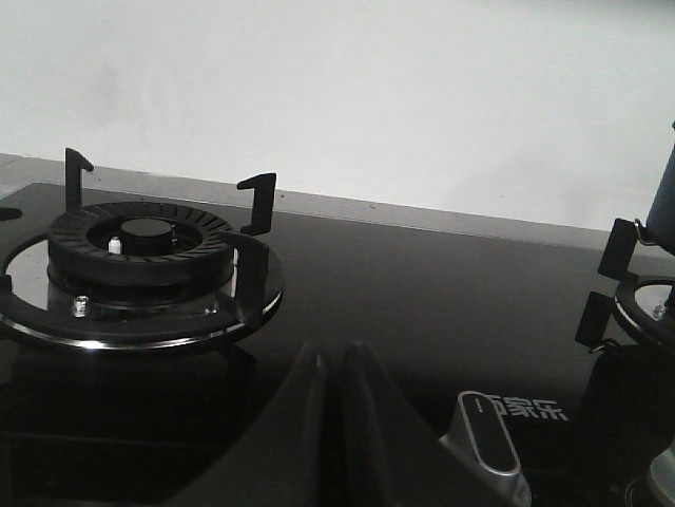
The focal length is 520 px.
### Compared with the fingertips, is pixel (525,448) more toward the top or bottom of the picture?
bottom

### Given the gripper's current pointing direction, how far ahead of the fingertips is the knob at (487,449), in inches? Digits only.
1.7

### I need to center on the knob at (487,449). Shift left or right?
right

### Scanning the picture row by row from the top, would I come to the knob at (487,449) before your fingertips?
no

